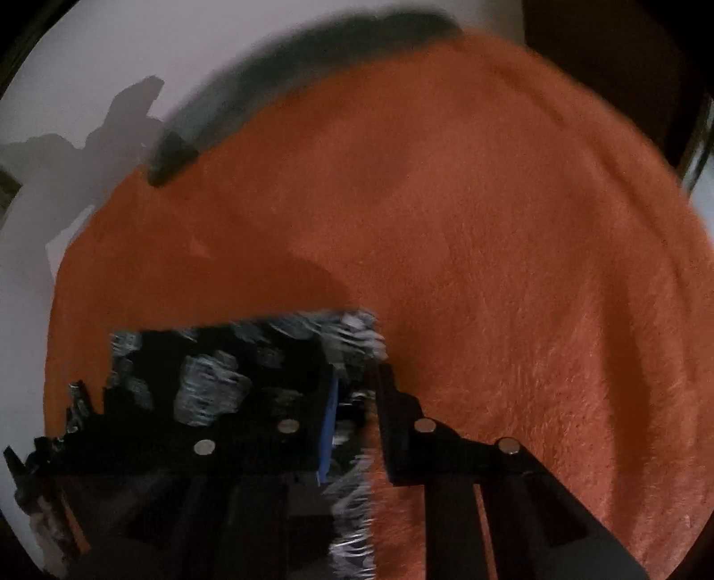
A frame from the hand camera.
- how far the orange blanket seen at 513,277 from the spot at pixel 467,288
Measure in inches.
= 1.1
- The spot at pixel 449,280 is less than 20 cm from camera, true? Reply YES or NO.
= YES.
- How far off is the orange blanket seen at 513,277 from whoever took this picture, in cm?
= 13.2
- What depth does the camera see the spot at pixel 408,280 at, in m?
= 0.152
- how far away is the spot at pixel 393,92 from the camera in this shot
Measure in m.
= 0.221
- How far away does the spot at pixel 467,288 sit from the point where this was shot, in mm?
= 140
